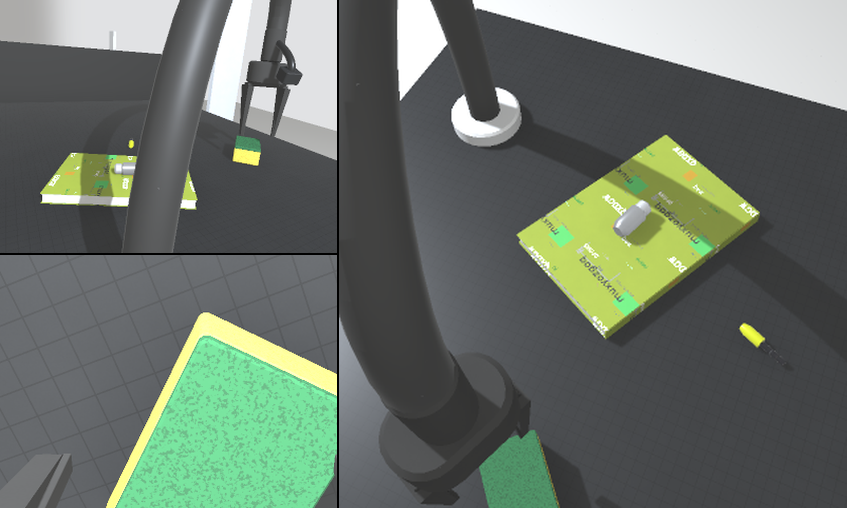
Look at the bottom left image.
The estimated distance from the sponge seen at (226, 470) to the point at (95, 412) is 6.1cm.
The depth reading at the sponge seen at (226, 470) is 17.2cm.
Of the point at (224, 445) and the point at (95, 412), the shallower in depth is the point at (224, 445).
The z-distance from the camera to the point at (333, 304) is 19.2cm.
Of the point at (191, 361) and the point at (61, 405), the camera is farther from the point at (61, 405).
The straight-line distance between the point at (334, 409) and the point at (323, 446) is 1.2cm.
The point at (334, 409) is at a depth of 16.3cm.
